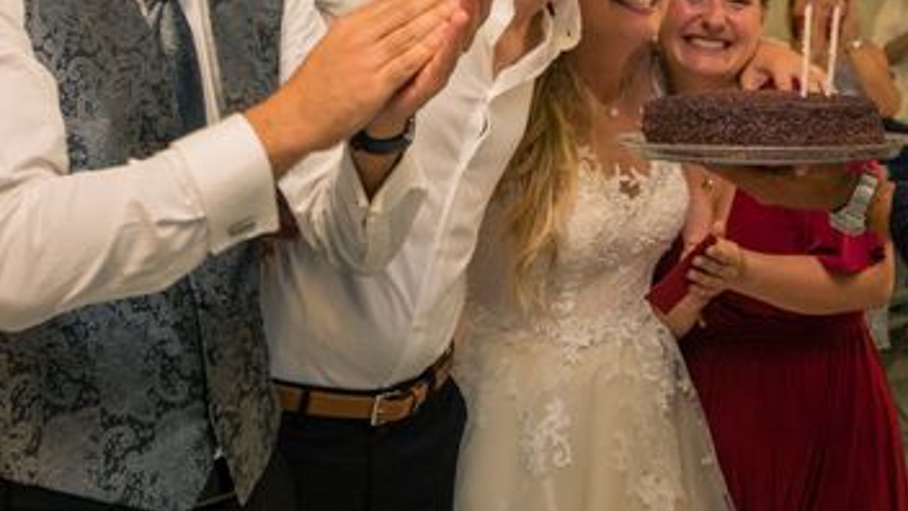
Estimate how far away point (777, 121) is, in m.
2.076
